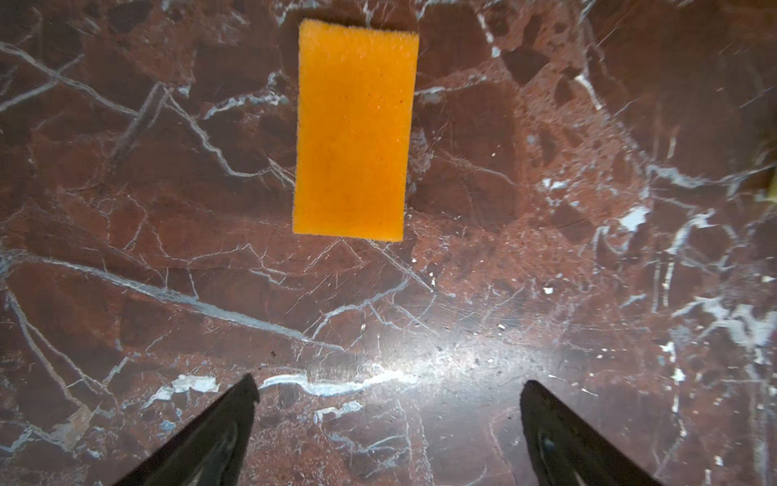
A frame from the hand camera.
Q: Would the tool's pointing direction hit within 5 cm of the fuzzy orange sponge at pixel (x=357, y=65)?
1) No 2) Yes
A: 1)
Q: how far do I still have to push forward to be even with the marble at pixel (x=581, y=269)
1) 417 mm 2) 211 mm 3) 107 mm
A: 3)
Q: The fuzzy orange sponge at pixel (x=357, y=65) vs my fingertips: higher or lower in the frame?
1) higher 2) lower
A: 1)
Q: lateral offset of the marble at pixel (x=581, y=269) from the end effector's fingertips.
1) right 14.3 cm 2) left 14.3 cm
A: 1)
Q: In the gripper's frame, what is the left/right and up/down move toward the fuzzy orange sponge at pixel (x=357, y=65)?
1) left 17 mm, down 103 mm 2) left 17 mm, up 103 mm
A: 2)
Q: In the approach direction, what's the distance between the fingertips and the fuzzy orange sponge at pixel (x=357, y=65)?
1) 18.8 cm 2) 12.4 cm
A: 2)
